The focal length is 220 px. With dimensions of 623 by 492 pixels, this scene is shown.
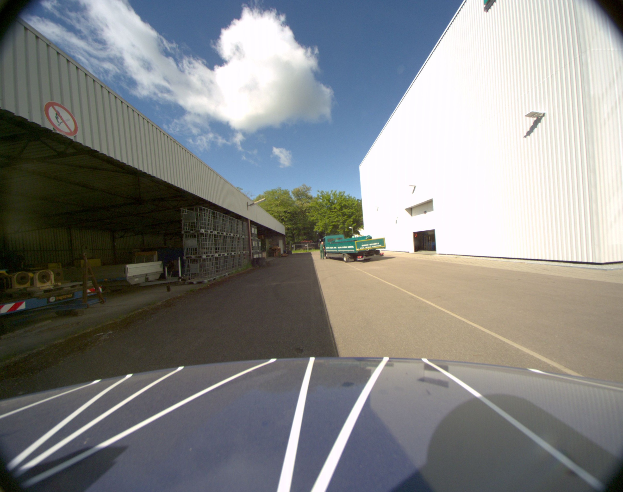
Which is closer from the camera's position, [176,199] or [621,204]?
[621,204]

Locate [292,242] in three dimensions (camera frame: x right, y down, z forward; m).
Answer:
(-5.17, -1.54, 55.24)

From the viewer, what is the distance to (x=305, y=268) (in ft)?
51.6

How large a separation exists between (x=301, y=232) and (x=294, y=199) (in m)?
10.4

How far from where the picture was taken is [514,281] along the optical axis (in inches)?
283

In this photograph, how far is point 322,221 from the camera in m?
54.1

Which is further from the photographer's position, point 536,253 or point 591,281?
point 536,253

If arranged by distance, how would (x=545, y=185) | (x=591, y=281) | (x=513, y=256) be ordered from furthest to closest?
1. (x=513, y=256)
2. (x=545, y=185)
3. (x=591, y=281)

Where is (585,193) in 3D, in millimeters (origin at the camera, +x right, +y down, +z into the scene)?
(9384, -1894, 7518)

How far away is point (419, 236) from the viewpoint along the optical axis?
24985mm

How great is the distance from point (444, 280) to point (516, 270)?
331 centimetres

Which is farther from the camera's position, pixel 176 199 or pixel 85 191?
pixel 176 199

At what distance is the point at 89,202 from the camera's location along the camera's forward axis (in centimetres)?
1260

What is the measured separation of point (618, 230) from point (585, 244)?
0.85 m

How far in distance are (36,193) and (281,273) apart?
12.3 meters

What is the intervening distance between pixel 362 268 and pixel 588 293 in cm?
963

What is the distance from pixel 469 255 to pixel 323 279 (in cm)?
940

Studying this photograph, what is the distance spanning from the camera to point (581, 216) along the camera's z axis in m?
7.68

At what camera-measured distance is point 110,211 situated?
1477 centimetres

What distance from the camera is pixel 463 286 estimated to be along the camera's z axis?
7.22 metres

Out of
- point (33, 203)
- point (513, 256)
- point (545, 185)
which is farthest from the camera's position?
point (33, 203)

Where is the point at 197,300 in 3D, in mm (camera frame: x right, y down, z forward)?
(-3868, 1755, 7367)

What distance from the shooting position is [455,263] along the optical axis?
12.5 m
